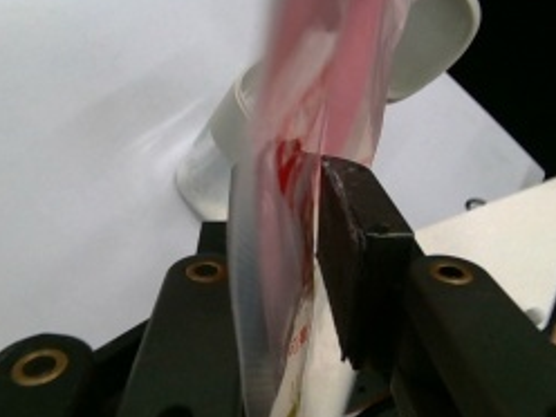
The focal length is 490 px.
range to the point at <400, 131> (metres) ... 0.449
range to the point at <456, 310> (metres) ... 0.066
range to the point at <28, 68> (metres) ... 0.303
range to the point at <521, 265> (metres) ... 0.173
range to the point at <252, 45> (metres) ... 0.406
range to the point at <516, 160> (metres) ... 0.515
